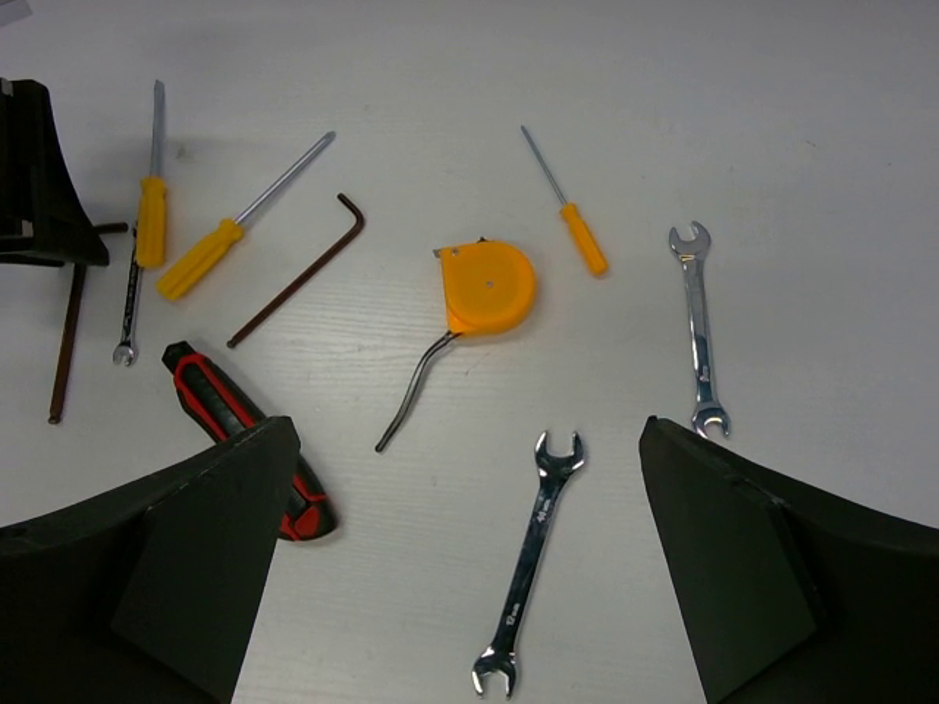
To push the small wrench at x=690, y=250 toward the silver wrench at x=125, y=352, which side of the small wrench at x=690, y=250 does my hand go on, left or right, from the camera's view?

right

Horizontally speaking, is the silver wrench at x=125, y=352 between the small wrench at x=690, y=250 and the left edge of the image?

yes

